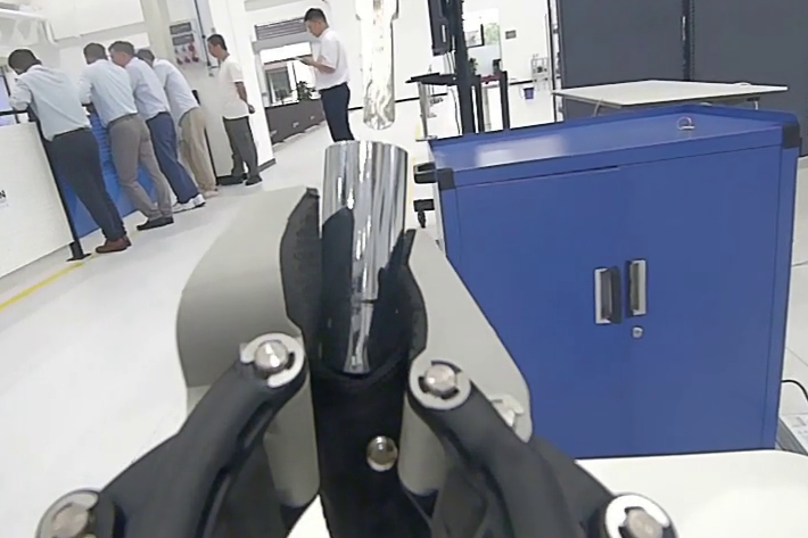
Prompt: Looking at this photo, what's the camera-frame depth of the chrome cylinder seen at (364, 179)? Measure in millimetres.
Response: Approx. 115mm

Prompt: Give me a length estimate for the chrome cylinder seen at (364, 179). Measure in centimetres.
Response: Approx. 4.9cm

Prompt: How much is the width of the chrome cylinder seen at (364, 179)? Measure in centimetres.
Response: Approx. 1.4cm

